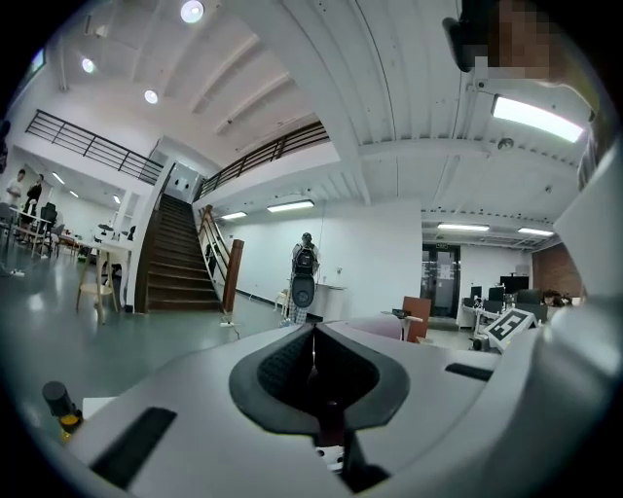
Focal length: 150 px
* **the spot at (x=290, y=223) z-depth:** 3.6 m
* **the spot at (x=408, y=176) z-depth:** 1.9 m
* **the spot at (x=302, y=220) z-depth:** 3.5 m
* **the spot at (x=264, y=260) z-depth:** 3.8 m
